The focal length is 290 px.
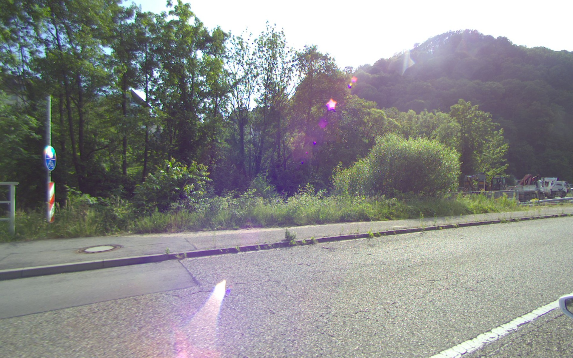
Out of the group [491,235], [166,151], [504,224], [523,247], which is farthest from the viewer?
[166,151]

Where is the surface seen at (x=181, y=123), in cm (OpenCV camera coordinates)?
(-661, -341, 1802)

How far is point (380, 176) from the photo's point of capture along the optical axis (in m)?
15.9

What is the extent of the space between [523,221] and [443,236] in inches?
225

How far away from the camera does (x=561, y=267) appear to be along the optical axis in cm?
536

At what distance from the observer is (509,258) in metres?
5.87

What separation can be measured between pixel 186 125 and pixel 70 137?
22.4 feet

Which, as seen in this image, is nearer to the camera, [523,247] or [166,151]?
[523,247]

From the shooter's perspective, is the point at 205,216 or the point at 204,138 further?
the point at 204,138

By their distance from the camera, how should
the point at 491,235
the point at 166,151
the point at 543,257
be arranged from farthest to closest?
the point at 166,151
the point at 491,235
the point at 543,257

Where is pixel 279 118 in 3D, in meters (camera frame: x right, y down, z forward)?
(-0.86, -5.51, 26.92)

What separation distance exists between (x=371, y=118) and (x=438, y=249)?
24.3 metres

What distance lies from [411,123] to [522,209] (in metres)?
20.2

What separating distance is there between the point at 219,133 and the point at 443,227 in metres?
13.5

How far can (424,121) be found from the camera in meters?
32.8

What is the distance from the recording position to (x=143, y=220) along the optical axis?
783 cm

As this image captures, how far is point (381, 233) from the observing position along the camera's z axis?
807cm

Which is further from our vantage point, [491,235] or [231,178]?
[231,178]

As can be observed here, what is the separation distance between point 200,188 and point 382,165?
10050 millimetres

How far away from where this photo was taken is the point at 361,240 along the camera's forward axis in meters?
7.21

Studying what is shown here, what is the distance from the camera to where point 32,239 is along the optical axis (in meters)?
6.63

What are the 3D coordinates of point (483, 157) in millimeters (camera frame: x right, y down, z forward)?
(28343, -3334, 42862)

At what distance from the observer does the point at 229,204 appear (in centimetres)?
1012
